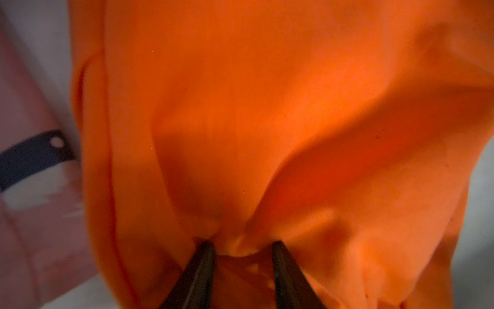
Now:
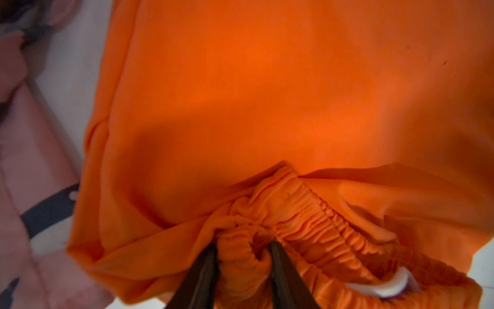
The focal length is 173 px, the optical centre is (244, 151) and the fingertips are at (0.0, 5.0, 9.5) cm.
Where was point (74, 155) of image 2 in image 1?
[53, 96]
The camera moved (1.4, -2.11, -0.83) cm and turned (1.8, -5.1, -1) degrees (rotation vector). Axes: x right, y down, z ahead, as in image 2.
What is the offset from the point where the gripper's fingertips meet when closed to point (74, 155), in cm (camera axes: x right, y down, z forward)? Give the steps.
Same point in image 1: (53, 96)
Lens distortion: small
With the camera's turn undone = (53, 96) rotated by (-1.8, 5.1, 1) degrees = (86, 103)
Parallax in y = 103 - 155 = -52 px
Pixels from centre = 103 - 151 = -48 px
Depth = (focal length · move down - pixels from centre · move ahead) / parallax = (173 · (-2.11) - (-48) · (-0.83)) / (-52) = (-365.03 - 39.84) / (-52) = -404.87 / (-52) = 7.8 cm
Right of the camera = (x - centre x) · depth / focal length = (74 - 244) · 7.8 / 173 = -7.7 cm
Down from the camera = (y - centre y) · depth / focal length = (155 - 151) · 7.8 / 173 = 0.2 cm
From the fingertips = (right, down, depth) - fingertips = (-7.7, 0.2, 7.8) - (0.0, 5.0, 9.5) = (-7.7, -4.8, -1.7) cm
Between the fingers? no
